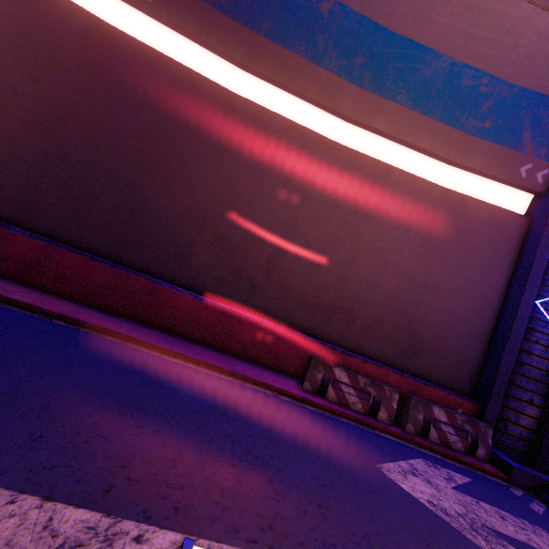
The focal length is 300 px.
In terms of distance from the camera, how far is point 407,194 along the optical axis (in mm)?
10140

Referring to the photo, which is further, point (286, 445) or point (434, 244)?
point (434, 244)

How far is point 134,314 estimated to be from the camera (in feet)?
27.6

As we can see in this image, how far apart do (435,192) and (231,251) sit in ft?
23.4

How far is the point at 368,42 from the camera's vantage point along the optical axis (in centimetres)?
890

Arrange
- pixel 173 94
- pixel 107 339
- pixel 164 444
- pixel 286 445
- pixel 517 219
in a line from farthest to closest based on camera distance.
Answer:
pixel 517 219
pixel 173 94
pixel 107 339
pixel 286 445
pixel 164 444

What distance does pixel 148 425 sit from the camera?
387 cm

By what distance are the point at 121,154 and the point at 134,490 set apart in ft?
28.8

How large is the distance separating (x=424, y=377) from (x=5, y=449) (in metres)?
10.2

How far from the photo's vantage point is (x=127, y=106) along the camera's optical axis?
28.9ft

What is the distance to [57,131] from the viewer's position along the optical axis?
27.5 ft

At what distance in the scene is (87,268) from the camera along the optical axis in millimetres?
8111

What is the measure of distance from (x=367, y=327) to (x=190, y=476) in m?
7.68

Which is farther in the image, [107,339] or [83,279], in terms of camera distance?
[83,279]

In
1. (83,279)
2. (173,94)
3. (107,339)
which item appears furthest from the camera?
(173,94)

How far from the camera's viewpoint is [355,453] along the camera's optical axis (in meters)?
5.49

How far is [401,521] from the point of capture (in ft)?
12.8

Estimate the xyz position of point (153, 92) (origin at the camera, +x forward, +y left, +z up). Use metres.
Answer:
(8.99, 3.60, 5.41)

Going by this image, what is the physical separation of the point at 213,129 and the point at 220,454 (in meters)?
8.93

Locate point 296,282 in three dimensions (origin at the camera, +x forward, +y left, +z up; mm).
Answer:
(9723, -700, -277)

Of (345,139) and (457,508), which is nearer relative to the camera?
(457,508)

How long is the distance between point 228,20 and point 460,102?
7.45m

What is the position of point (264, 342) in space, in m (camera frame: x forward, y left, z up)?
(8.97, 0.31, -2.02)
